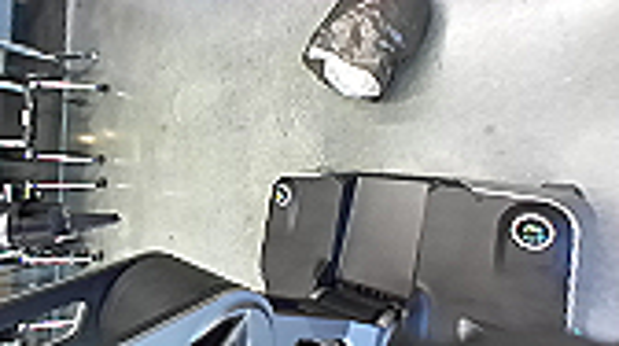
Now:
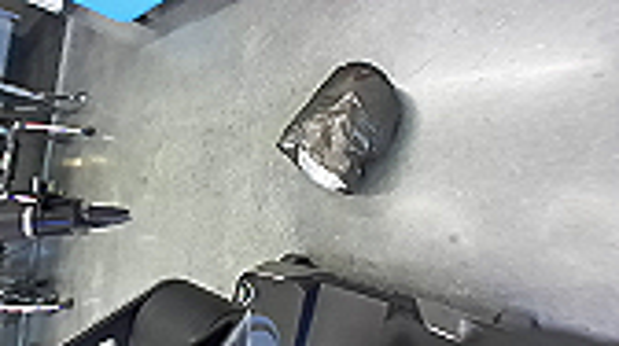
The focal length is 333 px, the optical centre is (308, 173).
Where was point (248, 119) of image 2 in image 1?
[267, 47]
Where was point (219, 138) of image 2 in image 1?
[238, 71]
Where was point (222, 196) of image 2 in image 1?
[246, 129]
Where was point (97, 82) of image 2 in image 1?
[106, 38]
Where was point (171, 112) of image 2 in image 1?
[185, 54]
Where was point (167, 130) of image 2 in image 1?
[184, 73]
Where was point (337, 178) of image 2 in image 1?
[369, 75]
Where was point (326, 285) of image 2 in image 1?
[362, 178]
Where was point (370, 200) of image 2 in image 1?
[400, 106]
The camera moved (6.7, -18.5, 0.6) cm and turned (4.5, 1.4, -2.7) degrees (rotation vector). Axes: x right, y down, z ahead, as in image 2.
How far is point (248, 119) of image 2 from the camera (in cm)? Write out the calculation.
Match in image 1: (267, 47)
Lens distortion: small
Corrected for the turn = (267, 47) rotated by (-4.5, -1.4, 2.7) degrees = (265, 74)
Shift in y = 74 - 119 = -45 px
Pixels from centre = 74 - 173 = -99 px
Depth = (focal length * move down - pixels from centre * move ahead) / shift = (333 * (-18.5) - (-99) * 0.6) / (-45) = (-6160.5 - (-59.4)) / (-45) = -6101.1 / (-45) = 135.6 cm
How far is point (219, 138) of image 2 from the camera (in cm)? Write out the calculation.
Match in image 1: (238, 71)
Lens distortion: small
Corrected for the turn = (238, 71) rotated by (-4.5, -1.4, 2.7) degrees = (235, 95)
Shift in y = 95 - 138 = -43 px
Pixels from centre = 95 - 173 = -78 px
Depth = (focal length * move down - pixels from centre * move ahead) / shift = (333 * (-18.5) - (-78) * 0.6) / (-43) = (-6160.5 - (-46.8)) / (-43) = -6113.7 / (-43) = 142.2 cm
